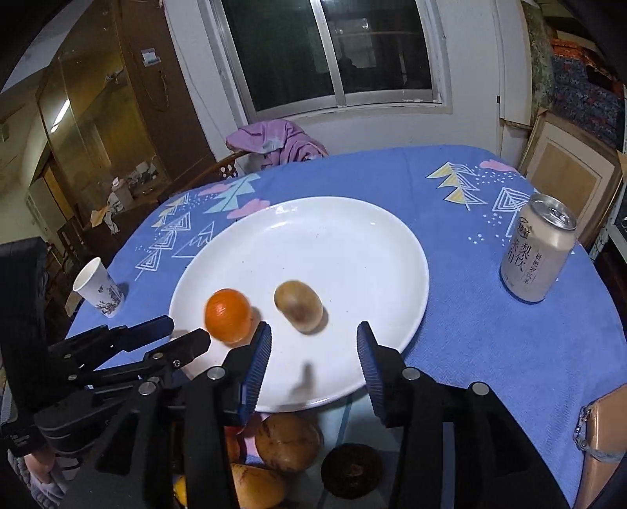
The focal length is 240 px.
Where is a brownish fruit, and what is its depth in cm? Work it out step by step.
Location: (300, 305)
Edges: (281, 284), (319, 326)
Size in pixels = sqrt((319 - 281)^2 + (326 - 284)^2) = 57 px
Physical size ≈ 4.6 cm
Depth = focal length * physical size / size in pixels = 240 * 4.6 / 57 = 19.4 cm
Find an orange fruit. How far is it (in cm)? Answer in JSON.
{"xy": [228, 315], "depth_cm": 18.3}
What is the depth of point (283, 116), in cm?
120.9
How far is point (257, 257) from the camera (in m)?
0.289
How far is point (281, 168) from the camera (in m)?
0.471
